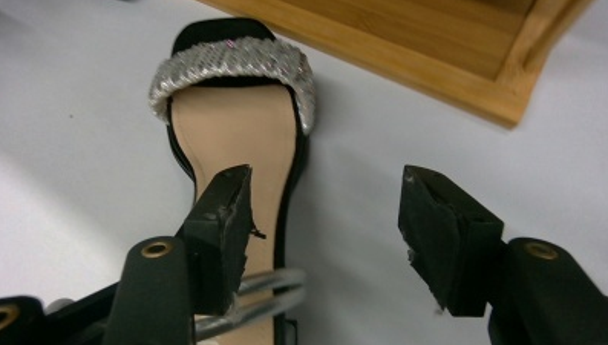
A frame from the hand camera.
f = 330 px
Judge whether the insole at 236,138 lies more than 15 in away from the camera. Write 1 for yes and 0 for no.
0
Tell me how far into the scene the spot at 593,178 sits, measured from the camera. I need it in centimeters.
~18 cm
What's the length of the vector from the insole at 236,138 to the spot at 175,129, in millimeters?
~41 mm
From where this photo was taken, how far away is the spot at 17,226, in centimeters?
~20 cm
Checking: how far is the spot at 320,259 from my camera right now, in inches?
~7 in
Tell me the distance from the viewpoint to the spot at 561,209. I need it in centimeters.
~18 cm
